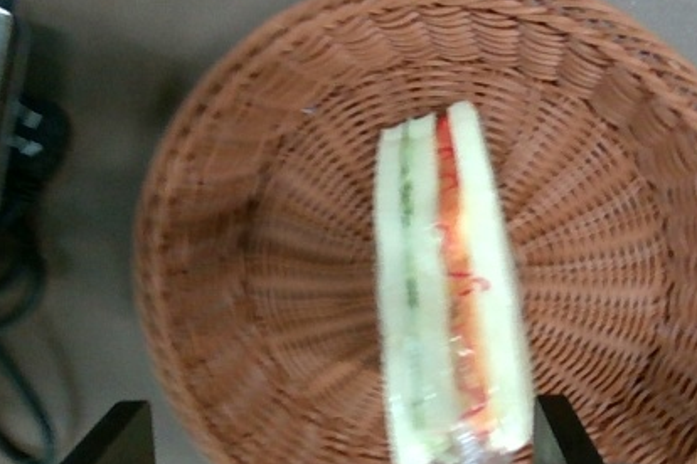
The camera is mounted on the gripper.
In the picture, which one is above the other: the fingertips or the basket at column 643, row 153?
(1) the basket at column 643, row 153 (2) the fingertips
(1) the basket at column 643, row 153
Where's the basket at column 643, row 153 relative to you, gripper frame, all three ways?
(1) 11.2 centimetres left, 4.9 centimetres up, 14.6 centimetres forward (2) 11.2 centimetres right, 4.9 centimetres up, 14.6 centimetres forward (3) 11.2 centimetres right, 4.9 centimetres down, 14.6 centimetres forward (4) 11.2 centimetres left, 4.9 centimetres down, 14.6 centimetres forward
(2) 11.2 centimetres right, 4.9 centimetres up, 14.6 centimetres forward
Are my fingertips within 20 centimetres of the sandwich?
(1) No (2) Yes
(2) Yes
